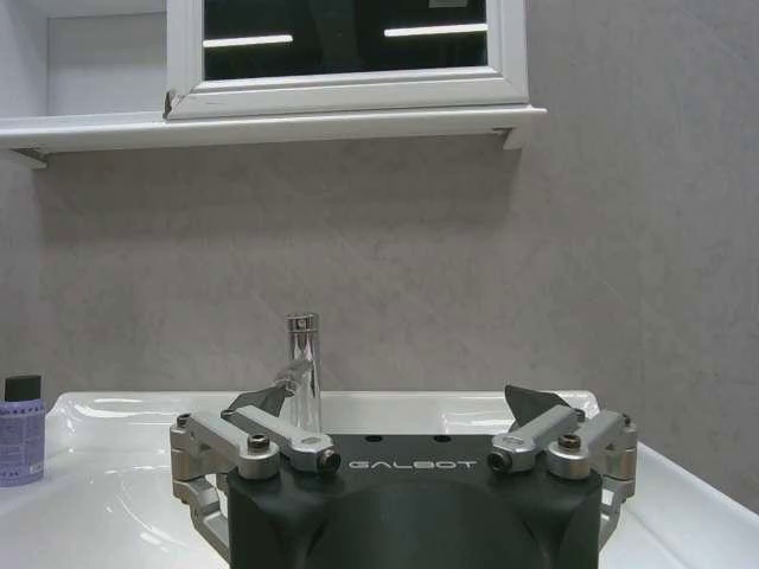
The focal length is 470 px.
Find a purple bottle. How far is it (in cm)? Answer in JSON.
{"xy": [21, 428], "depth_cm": 52.3}
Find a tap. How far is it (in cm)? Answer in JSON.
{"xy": [301, 368], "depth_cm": 58.3}
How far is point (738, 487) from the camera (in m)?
0.66
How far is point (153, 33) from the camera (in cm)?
74.6
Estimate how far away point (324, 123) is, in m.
0.60
